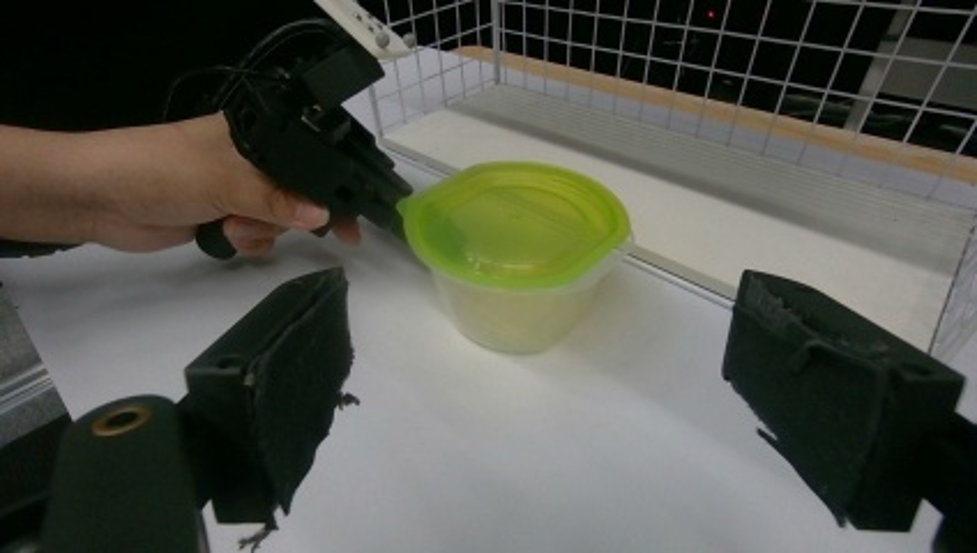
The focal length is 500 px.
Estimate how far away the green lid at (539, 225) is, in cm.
23.5
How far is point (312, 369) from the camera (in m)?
0.079
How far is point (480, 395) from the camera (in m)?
0.239
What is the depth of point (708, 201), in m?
0.330
